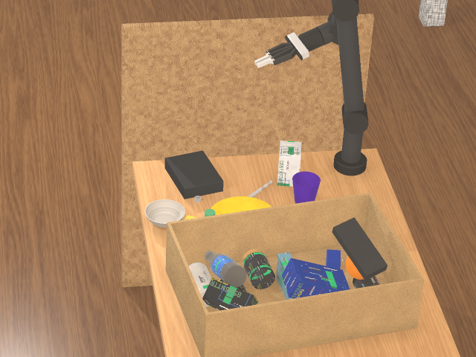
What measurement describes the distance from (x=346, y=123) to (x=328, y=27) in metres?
0.295

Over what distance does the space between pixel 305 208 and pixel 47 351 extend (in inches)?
46.81

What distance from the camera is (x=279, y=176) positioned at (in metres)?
4.632

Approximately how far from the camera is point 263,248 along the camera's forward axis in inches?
171.02

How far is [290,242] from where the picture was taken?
436.2 centimetres

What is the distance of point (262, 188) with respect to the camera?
462.5 centimetres

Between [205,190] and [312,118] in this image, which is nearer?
[205,190]

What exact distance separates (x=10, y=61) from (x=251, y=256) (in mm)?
2543

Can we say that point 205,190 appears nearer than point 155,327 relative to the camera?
Yes

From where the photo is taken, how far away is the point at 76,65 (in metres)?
6.474

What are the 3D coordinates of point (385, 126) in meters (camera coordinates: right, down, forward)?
(0.599, -0.213, 6.202)

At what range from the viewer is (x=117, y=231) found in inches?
218.83

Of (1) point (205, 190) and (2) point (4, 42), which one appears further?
(2) point (4, 42)

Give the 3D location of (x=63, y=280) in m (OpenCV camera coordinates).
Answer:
(-0.607, 0.353, 5.322)

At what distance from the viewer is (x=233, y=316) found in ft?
12.864

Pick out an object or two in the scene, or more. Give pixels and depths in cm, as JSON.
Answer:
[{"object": "box", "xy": [193, 175], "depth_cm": 461.0}, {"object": "cup", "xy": [305, 187], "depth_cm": 459.8}]

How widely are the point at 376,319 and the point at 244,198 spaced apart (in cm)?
67.8

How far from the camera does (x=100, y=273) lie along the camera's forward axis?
5361 mm
